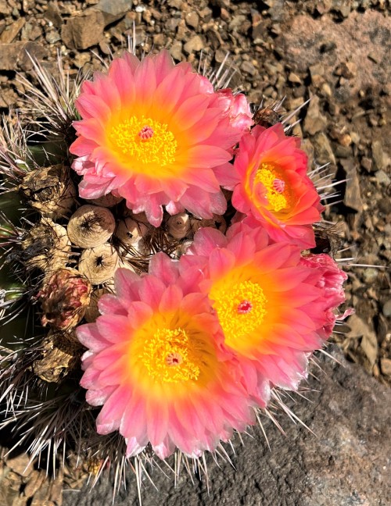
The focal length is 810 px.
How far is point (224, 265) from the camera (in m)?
0.293
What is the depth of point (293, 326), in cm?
29.9
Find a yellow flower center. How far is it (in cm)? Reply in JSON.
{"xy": [238, 309], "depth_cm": 29.9}
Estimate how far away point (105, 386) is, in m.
0.285
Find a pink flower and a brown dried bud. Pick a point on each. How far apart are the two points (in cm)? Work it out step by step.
Pink flower: at (162, 365), depth: about 30.6 cm
Brown dried bud: at (64, 298), depth: about 29.1 cm
Offset in the image plane: about 4.3 cm
Depth offset = 30.6 - 29.1 = 1.5 cm
Distance = sqrt(offset in the image plane^2 + depth offset^2) = sqrt(4.3^2 + 1.5^2) = 4.6 cm
